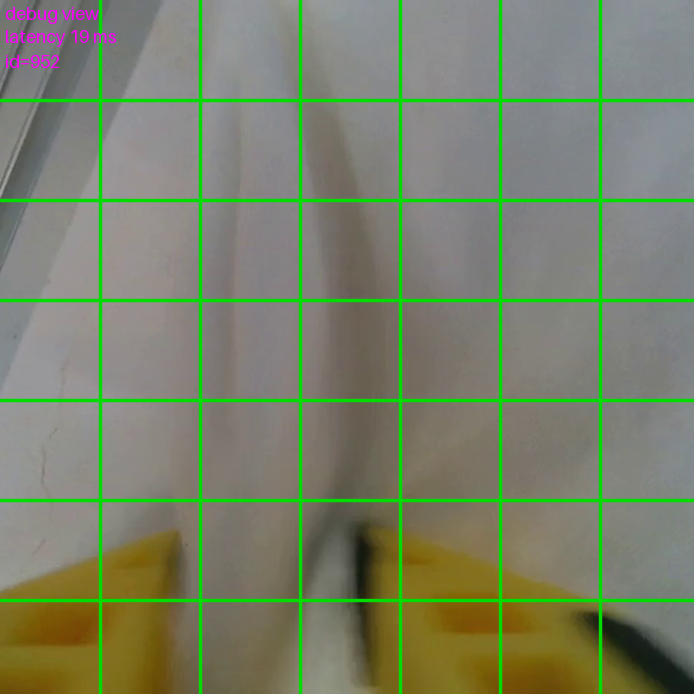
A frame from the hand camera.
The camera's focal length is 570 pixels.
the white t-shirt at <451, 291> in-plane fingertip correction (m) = 0.032 right and 0.037 up
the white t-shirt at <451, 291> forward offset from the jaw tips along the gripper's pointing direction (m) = 0.028
